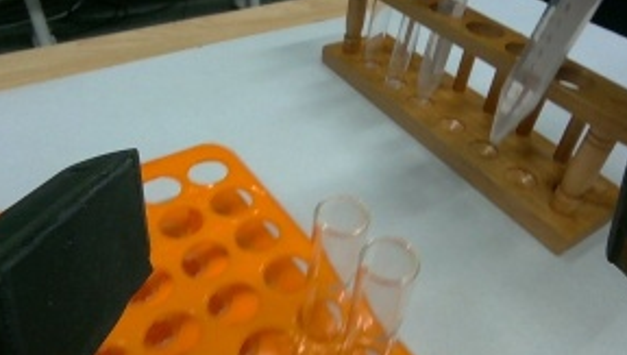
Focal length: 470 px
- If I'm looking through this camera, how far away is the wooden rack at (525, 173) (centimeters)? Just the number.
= 28.5
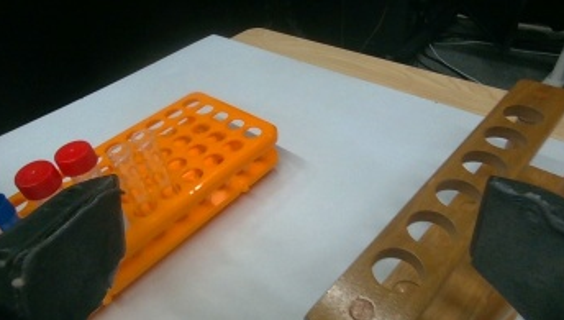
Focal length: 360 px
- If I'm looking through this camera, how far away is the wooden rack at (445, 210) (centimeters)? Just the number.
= 18.5
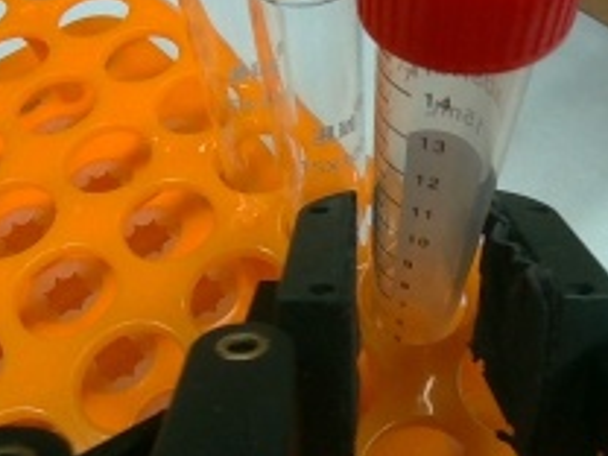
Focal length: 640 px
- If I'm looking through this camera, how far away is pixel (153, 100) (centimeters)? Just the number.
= 14.6
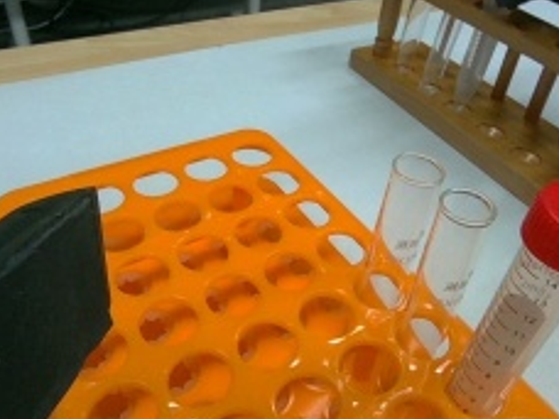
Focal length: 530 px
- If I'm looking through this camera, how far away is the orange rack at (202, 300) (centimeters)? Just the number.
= 17.8
